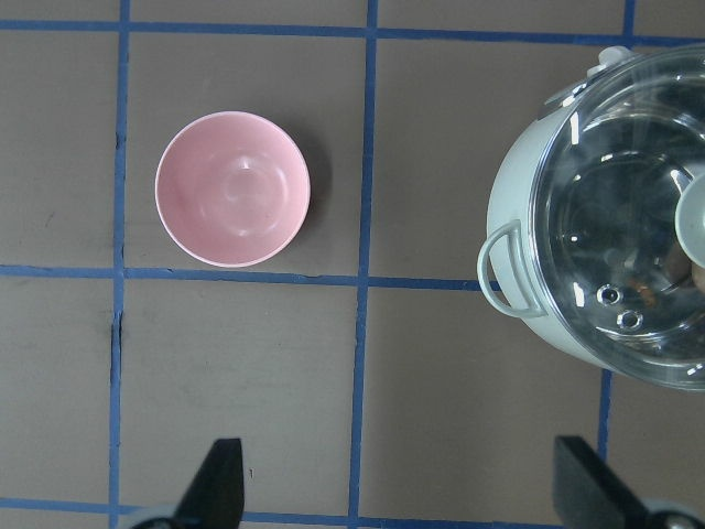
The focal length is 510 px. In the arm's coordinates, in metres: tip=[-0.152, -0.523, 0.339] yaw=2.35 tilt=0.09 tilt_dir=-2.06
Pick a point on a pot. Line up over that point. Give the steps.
Pot: pixel (593, 248)
Where the gripper would land: (378, 318)
Gap right in the picture ~ 0.186 m
Gap up in the picture ~ 0.066 m
Picture right, in the arm's axes = (cos(yaw), sin(yaw)) = (cos(2.35), sin(2.35)) = (-0.703, 0.711)
Picture up, in the arm's axes = (-sin(yaw), cos(yaw)) = (-0.711, -0.703)
Move = gap right * picture right + gap up * picture up = 0.186 * (-0.703, 0.711) + 0.066 * (-0.711, -0.703) = (-0.178, 0.086) m
New position = tip + move = (-0.152, -0.523) + (-0.178, 0.086) = (-0.330, -0.437) m
Distance to move = sqrt((-0.178)**2 + 0.086**2) = 0.198 m
Lined up before the move (within 0.02 m)? 0.198 >= 0.02, so no
